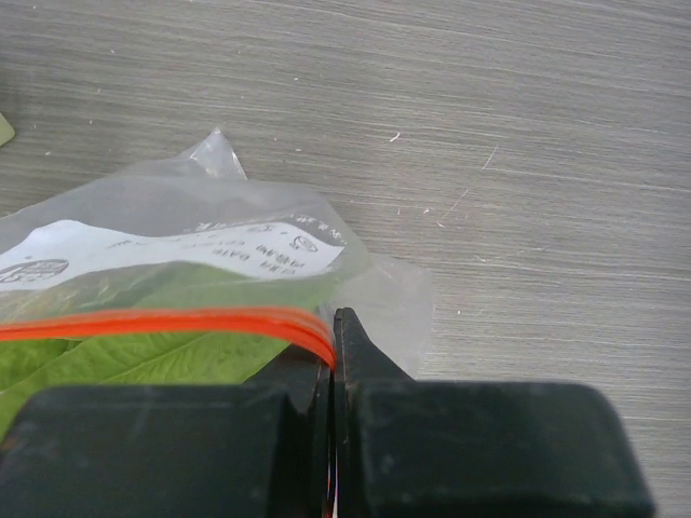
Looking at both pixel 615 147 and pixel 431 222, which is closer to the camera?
pixel 431 222

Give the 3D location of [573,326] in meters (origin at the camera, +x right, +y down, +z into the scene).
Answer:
(0.222, 0.059, 0.399)

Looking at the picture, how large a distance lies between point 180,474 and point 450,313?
37.1cm

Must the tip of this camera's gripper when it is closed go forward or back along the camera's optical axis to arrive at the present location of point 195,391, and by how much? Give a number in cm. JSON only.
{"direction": "back", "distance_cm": 11.4}

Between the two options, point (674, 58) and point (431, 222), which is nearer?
point (431, 222)

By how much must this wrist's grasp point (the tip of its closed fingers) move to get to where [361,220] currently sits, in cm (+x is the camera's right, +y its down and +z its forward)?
(2.1, -5.6, 22.6)

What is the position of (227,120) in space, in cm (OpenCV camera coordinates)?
(-9.7, -12.4, 36.4)

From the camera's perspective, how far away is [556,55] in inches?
16.13

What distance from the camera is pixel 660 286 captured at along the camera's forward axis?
414 mm

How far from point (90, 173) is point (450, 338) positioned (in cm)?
33.9

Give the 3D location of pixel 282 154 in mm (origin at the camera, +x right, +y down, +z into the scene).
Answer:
(-50, -95, 369)

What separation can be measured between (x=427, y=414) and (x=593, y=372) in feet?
1.462

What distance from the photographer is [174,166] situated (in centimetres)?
35.5

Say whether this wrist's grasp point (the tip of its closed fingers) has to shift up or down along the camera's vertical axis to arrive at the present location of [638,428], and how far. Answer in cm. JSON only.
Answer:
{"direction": "down", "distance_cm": 14.1}

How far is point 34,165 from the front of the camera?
1.118 feet

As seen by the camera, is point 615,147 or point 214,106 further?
point 615,147

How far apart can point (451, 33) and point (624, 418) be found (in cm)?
40.1

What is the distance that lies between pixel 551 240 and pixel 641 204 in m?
0.106

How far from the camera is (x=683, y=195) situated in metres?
0.422

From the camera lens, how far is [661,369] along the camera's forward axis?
1.346 ft

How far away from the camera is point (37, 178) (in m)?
0.341

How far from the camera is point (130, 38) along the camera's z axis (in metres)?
0.356

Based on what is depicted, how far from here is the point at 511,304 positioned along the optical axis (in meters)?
0.391

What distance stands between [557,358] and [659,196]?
7.66 inches

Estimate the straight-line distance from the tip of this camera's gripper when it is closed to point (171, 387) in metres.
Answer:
0.116
